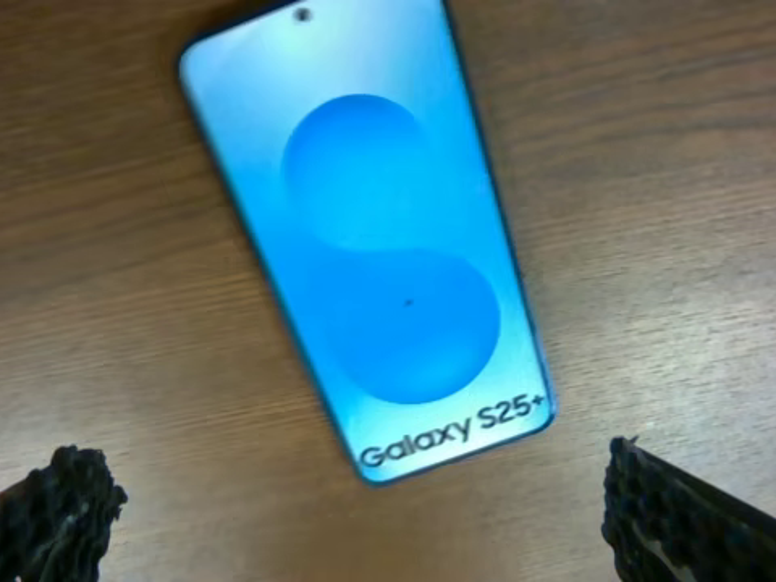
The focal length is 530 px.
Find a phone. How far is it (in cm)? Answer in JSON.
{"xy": [327, 91], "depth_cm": 14.7}
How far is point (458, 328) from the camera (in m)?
0.17
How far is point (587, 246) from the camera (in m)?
0.18
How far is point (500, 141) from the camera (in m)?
0.16
